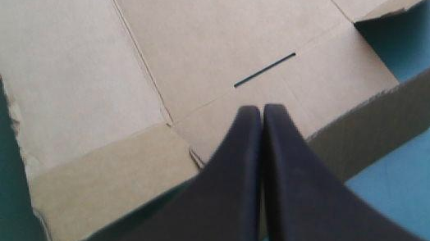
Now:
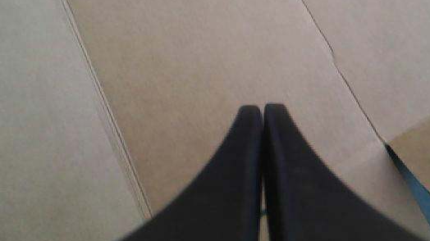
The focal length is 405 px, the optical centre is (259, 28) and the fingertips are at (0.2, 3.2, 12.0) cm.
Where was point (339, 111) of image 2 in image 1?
[314, 3]
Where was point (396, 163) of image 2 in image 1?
[364, 35]
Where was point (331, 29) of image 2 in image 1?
out of view
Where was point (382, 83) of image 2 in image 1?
out of view
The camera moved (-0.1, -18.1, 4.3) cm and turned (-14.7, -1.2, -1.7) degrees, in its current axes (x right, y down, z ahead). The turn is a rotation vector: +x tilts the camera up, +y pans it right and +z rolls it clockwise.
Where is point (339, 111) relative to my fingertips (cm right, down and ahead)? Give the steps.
Same point in image 1: (314, 3)
Lens distortion: small
With the camera's turn undone = (314, 3) rotated by (14.7, 1.2, 1.7) degrees = (328, -104)
Disparity in y = -104 - 111 = -215 px
Pixels from centre = -104 - 28 = -132 px
Depth = (focal length * move down - pixels from centre * move ahead) / disparity = (405 * (-18.1) - (-132) * 4.3) / (-215) = (-7330.5 - (-567.6)) / (-215) = -6762.9 / (-215) = 31.5 cm
Right of the camera = (x - centre x) * depth / focal length = (339 - 259) * 31.5 / 405 = 6.2 cm
Down from the camera = (y - centre y) * depth / focal length = (111 - 28) * 31.5 / 405 = 6.5 cm
From the fingertips = (right, down, depth) - fingertips = (6.2, 6.5, 31.5) - (0.2, 3.2, 12.0) = (6.0, 3.3, 19.5) cm
Between the fingers? no
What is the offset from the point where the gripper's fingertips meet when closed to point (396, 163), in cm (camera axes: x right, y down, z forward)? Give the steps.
Same point in image 1: (364, 35)
Lens distortion: small
With the camera's turn undone = (364, 35) rotated by (14.7, 1.2, 1.7) degrees = (378, -68)
Disparity in y = -68 - 163 = -231 px
Pixels from centre = -68 - 28 = -96 px
Depth = (focal length * move down - pixels from centre * move ahead) / disparity = (405 * (-18.1) - (-96) * 4.3) / (-231) = (-7330.5 - (-412.8)) / (-231) = -6917.7 / (-231) = 29.9 cm
Right of the camera = (x - centre x) * depth / focal length = (396 - 259) * 29.9 / 405 = 10.1 cm
Down from the camera = (y - centre y) * depth / focal length = (163 - 28) * 29.9 / 405 = 10.0 cm
From the fingertips = (right, down, depth) - fingertips = (10.1, 10.0, 29.9) - (0.2, 3.2, 12.0) = (9.9, 6.8, 17.9) cm
Between the fingers? no
